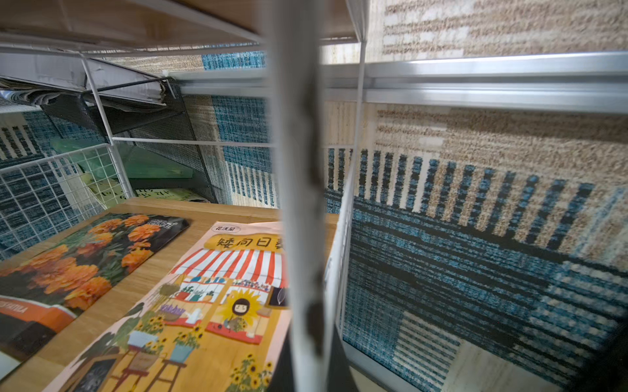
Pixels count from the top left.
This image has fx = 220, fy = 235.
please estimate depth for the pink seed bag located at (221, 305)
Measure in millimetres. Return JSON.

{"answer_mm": 145}

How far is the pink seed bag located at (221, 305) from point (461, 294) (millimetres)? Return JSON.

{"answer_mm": 264}

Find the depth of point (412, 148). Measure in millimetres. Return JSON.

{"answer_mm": 231}

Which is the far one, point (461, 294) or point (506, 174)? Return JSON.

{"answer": "point (461, 294)"}

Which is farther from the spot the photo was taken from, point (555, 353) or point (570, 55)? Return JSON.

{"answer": "point (555, 353)"}

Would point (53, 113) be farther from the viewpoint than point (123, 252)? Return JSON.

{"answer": true}

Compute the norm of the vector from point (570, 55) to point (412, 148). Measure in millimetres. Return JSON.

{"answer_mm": 116}

